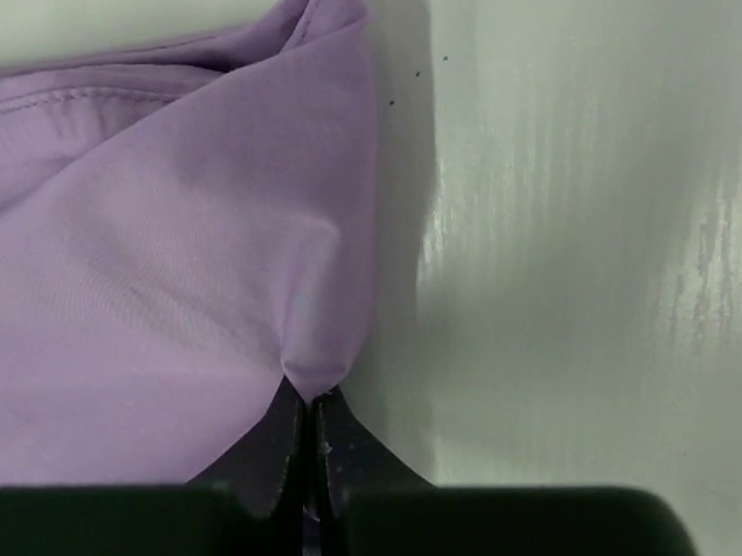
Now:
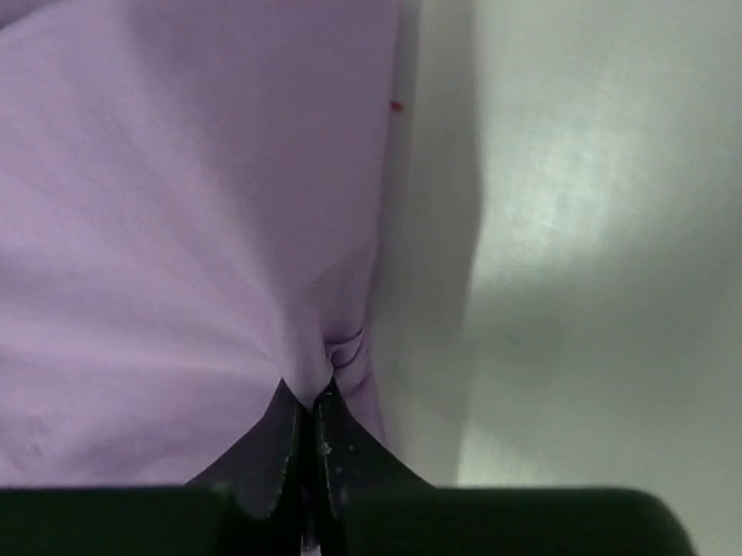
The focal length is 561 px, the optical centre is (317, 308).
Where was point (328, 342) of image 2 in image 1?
moved
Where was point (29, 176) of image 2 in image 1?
out of view
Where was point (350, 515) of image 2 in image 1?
on the gripper
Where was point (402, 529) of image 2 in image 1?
on the gripper
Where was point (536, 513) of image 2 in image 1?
on the gripper
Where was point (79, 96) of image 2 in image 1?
out of view
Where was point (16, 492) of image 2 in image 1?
on the gripper
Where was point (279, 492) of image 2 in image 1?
on the gripper
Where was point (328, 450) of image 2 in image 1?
on the gripper
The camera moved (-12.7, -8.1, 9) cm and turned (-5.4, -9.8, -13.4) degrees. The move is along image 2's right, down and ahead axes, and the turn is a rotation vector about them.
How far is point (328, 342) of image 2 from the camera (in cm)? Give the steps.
Same point in image 1: it moved, so can't triangulate
Depth ~ 14.2 cm
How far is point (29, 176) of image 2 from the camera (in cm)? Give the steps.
Same point in image 1: out of view, so can't triangulate
Depth ~ 18.6 cm
